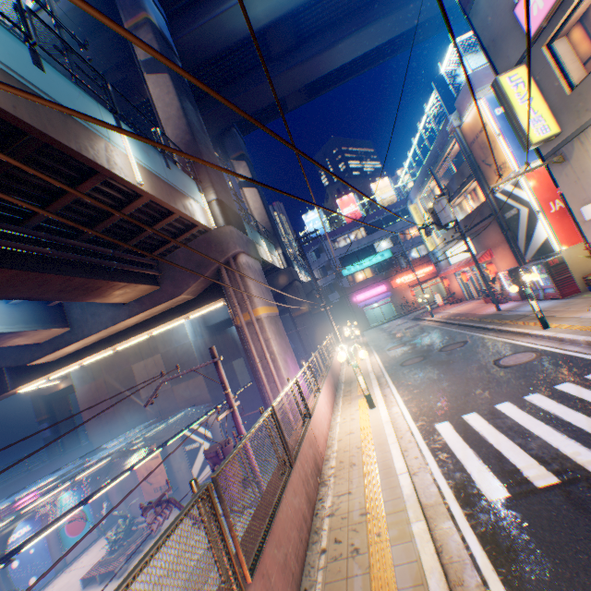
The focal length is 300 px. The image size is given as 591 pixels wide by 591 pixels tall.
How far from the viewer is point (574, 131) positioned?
8.59m

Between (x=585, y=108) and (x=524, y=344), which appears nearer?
(x=585, y=108)

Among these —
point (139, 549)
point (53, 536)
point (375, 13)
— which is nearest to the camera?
point (139, 549)

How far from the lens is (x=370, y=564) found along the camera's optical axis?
4.15m

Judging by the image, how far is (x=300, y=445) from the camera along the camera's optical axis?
637cm

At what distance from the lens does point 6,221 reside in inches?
330

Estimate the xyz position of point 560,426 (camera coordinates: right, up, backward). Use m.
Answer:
(5.21, -2.57, -5.80)

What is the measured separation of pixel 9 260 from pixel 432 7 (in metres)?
34.5

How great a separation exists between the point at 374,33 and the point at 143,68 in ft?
66.5

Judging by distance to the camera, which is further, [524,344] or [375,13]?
[375,13]

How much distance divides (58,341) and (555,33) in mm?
22663

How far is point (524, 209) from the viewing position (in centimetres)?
1570

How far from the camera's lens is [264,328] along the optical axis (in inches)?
546

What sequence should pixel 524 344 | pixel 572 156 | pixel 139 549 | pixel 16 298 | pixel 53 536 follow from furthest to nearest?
pixel 53 536 > pixel 139 549 > pixel 524 344 > pixel 16 298 > pixel 572 156

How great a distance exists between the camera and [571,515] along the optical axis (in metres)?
3.96

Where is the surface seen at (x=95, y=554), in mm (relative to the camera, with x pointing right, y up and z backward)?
(-14335, -18572, -21188)

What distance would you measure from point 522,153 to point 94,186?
755 inches

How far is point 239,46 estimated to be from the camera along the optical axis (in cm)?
2339

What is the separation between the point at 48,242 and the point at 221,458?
8.63 meters

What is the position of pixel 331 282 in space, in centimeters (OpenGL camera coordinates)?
(565, 208, -4581)

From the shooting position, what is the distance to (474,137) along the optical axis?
17.3 m

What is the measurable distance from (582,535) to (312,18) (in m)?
31.9

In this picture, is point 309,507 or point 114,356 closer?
point 309,507
